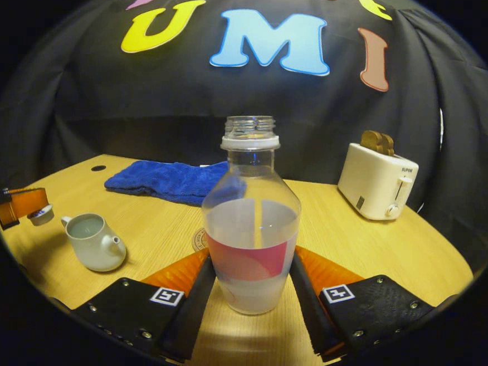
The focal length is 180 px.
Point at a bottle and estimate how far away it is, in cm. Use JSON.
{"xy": [250, 203], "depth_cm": 8.6}
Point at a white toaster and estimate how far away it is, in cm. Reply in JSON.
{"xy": [376, 178], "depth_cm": 30.1}
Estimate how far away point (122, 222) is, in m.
0.244
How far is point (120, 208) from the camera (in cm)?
28.6
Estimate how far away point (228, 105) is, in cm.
50.7
